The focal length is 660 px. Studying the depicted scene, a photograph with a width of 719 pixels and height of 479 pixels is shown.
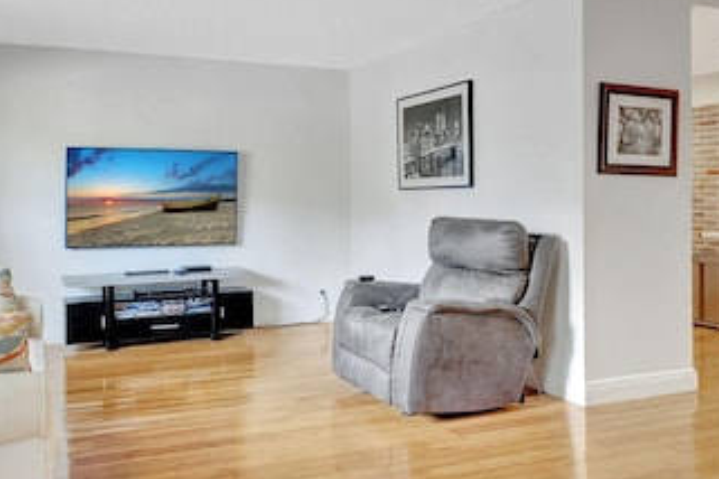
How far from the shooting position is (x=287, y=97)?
5.73 metres

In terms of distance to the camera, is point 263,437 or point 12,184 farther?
point 12,184

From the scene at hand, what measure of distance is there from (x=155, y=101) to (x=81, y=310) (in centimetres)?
175

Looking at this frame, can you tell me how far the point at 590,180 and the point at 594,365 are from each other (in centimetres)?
99

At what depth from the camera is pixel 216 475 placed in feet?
8.75

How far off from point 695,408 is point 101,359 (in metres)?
3.58

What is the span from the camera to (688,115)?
13.2 feet

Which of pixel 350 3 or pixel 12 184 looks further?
pixel 12 184

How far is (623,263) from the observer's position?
3.84 m

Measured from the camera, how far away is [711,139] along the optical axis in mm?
6502

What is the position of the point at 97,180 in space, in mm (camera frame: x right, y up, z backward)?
(-2057, 468, -4964)

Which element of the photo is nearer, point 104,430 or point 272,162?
point 104,430

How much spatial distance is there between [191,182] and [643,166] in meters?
3.28

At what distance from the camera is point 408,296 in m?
4.30

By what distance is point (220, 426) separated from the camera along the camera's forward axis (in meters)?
3.24

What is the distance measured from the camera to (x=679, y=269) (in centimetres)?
404

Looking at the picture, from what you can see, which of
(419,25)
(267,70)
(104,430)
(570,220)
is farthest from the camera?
(267,70)

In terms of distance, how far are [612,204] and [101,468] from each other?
9.46 ft

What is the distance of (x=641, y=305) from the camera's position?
391cm

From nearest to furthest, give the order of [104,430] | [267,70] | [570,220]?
[104,430], [570,220], [267,70]

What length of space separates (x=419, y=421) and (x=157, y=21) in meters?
2.94

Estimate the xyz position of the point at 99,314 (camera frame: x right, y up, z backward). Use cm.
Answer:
(-193, -55, -477)

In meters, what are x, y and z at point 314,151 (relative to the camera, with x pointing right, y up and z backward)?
(-0.42, 0.80, -5.88)
